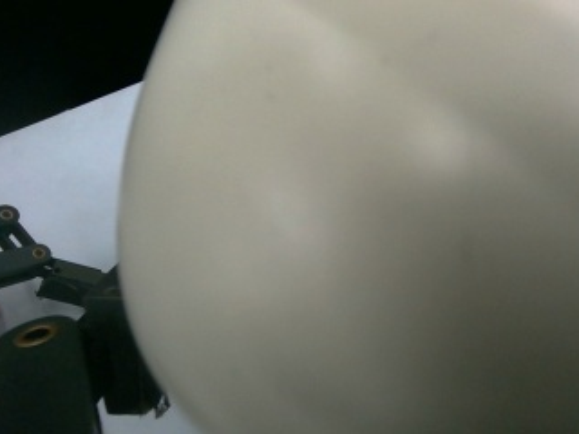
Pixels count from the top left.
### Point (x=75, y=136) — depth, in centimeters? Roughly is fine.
30 centimeters.

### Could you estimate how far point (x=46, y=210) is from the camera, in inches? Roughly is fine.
10 inches.

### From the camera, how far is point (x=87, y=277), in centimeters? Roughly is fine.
19 centimeters.

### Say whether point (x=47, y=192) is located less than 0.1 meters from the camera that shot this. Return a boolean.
False

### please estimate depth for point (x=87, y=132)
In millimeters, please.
303 millimeters.

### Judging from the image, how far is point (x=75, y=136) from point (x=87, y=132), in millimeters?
9 millimeters.

